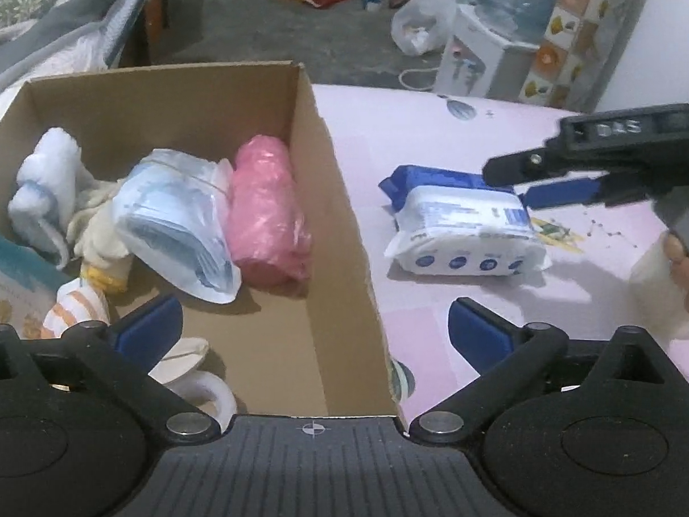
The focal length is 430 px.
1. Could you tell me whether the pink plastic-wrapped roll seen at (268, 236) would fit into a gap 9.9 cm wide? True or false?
true
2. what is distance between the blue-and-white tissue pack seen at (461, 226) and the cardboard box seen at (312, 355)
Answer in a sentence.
The vector from the blue-and-white tissue pack seen at (461, 226) to the cardboard box seen at (312, 355) has a length of 13.2 cm.
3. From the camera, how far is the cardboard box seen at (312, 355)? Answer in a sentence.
From where the picture was taken, the cardboard box seen at (312, 355) is about 26.1 cm away.
